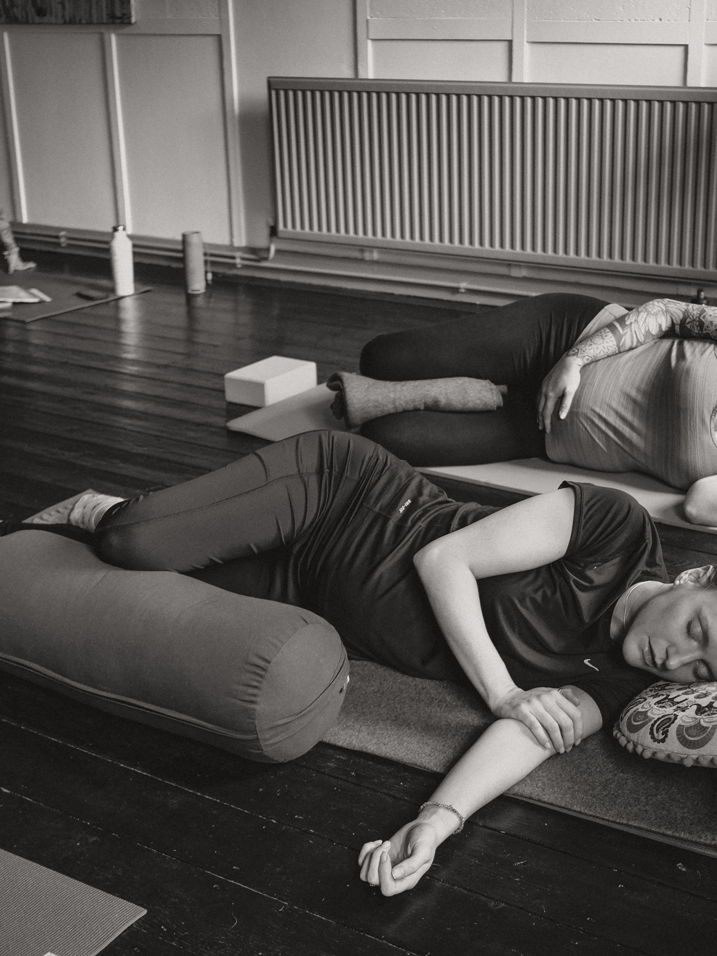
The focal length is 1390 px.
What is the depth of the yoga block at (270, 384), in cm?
377.8
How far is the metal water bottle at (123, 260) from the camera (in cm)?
496.9
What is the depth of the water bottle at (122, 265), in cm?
496.9
